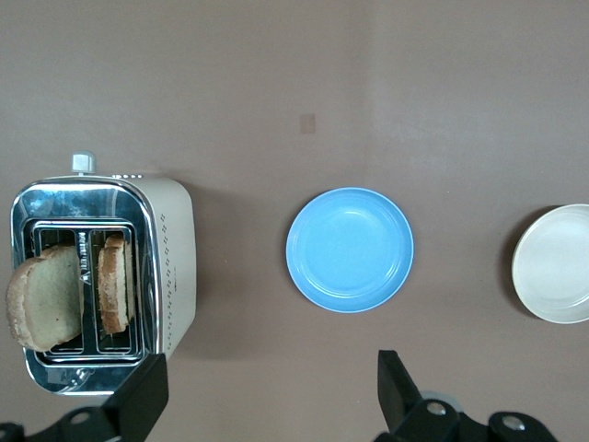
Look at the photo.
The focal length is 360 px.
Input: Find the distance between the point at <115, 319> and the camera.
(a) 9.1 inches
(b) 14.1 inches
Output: b
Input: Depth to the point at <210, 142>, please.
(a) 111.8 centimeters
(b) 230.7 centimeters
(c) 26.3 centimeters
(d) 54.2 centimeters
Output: d
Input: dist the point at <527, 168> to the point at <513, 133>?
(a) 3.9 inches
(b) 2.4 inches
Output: b
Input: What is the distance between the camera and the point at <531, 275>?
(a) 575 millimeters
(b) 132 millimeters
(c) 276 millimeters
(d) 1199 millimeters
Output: a
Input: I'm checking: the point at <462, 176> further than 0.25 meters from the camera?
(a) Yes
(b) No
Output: a
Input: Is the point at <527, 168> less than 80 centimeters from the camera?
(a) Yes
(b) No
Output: a
